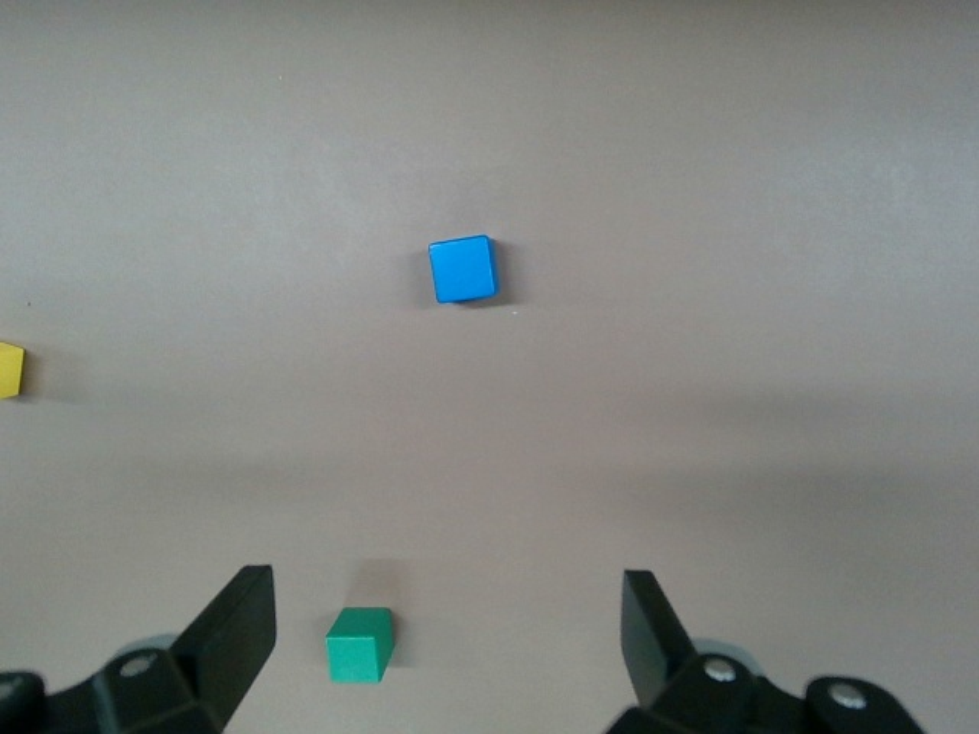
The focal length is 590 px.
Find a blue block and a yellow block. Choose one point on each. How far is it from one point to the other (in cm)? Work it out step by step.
Blue block: pixel (464, 263), depth: about 49.4 cm
Yellow block: pixel (11, 355), depth: about 57.0 cm
Offset across the image: about 45.1 cm
Depth offset = 57.0 - 49.4 = 7.6 cm
Distance = sqrt(offset across the image^2 + depth offset^2) = sqrt(45.1^2 + 7.6^2) = 45.7 cm
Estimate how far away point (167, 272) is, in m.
0.56
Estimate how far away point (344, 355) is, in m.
0.55
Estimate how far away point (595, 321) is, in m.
0.53
